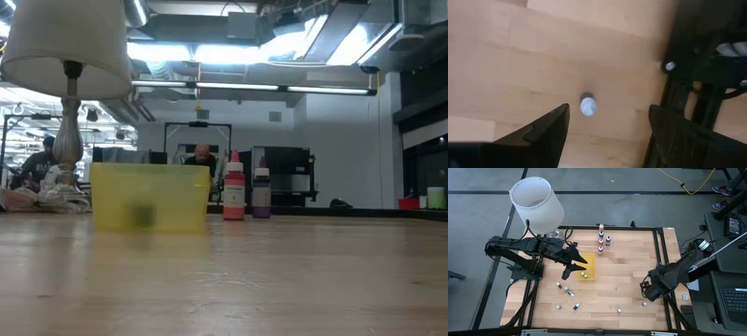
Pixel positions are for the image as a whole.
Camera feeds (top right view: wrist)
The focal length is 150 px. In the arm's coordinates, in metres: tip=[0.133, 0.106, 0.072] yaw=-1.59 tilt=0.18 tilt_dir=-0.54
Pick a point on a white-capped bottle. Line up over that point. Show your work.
White-capped bottle: pixel (587, 104)
Where the gripper would land: (598, 82)
Offset right in the picture ≈ -0.016 m
Offset up in the picture ≈ -0.018 m
Picture right, in the arm's axes = (cos(yaw), sin(yaw)) = (cos(-1.59), sin(-1.59)) = (-0.019, -1.000)
Picture up, in the arm's axes = (-sin(yaw), cos(yaw)) = (1.000, -0.019)
Move = offset right × picture right + offset up × picture up = -0.016 × (-0.019, -1.000) + (-0.018) × (1.000, -0.019) = (-0.018, 0.016) m
Target = tip + move = (0.133, 0.106) + (-0.018, 0.016) = (0.115, 0.122) m
Distance to move = √((-0.018)² + 0.016²) = 0.024 m
Lined up before moving (within 0.02 m)? 0.024 ≥ 0.02, so no
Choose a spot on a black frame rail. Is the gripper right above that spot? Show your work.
Black frame rail: pixel (681, 88)
Where the gripper would land: (598, 82)
Offset right in the picture ≈ 0.106 m
Offset up in the picture ≈ -0.006 m
Picture right, in the arm's axes = (cos(yaw), sin(yaw)) = (cos(-1.59), sin(-1.59)) = (-0.019, -1.000)
Picture up, in the arm's axes = (-sin(yaw), cos(yaw)) = (1.000, -0.019)
Move = offset right × picture right + offset up × picture up = 0.106 × (-0.019, -1.000) + (-0.006) × (1.000, -0.019) = (-0.008, -0.106) m
Target = tip + move = (0.133, 0.106) + (-0.008, -0.106) = (0.125, 0.000) m
Distance to move = √((-0.008)² + (-0.106)²) = 0.106 m
Lined up (within 0.02 m)? 0.106 ≥ 0.02, so no
